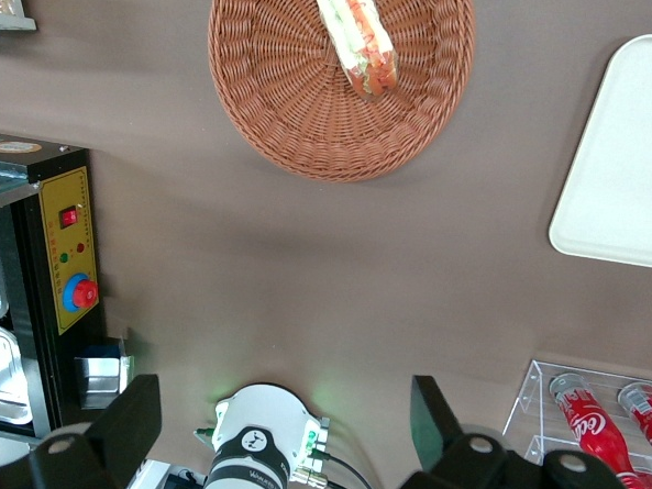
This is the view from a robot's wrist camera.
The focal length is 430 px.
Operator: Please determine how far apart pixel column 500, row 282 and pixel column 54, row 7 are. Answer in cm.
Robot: 69.1
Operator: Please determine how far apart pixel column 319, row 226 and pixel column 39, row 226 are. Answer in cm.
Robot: 35.8
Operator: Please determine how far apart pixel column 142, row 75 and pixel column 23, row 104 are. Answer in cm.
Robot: 18.5
